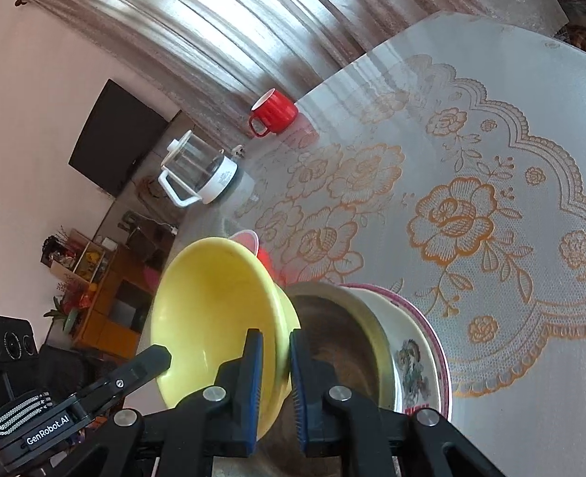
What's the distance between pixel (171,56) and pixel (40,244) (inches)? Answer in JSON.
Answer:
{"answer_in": 100}
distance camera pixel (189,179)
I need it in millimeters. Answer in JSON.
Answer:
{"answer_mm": 671}
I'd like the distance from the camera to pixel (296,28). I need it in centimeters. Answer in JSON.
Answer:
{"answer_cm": 137}
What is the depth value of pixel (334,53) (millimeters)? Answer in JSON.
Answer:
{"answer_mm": 1480}
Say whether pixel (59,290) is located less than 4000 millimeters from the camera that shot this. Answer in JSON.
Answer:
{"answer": true}
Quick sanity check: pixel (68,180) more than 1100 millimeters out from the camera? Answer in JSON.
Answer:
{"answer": true}
